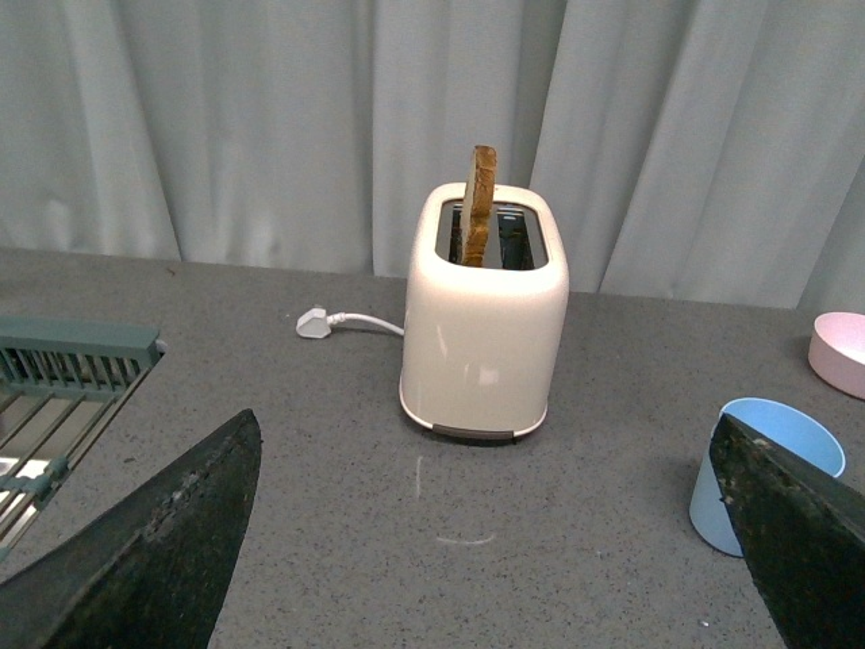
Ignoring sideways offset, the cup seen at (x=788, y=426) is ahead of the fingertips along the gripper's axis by 23.2 centimeters.
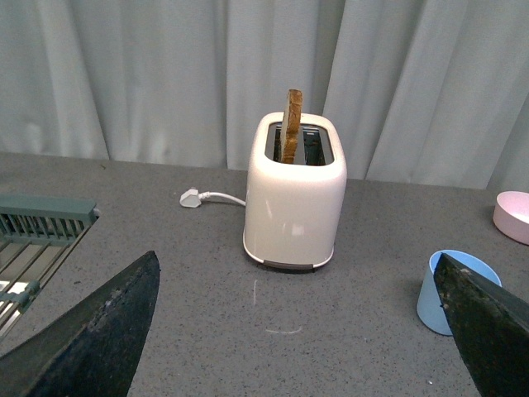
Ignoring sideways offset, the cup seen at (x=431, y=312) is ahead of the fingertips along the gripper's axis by 20.2 centimeters.
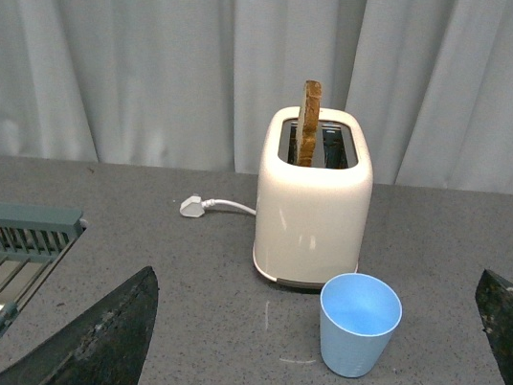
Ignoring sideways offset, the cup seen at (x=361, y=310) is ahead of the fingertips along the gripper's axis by 22.0 centimeters.
